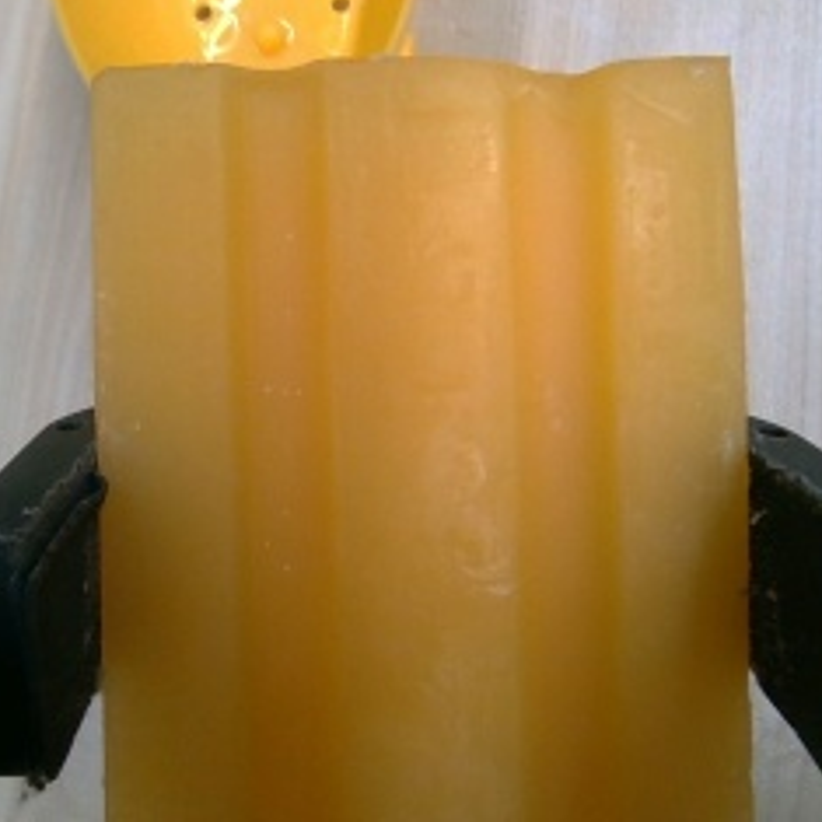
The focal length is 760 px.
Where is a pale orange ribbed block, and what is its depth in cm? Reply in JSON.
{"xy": [421, 292], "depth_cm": 7.4}
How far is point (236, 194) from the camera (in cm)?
7.7
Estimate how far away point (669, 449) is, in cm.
7.7
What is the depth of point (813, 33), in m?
0.182
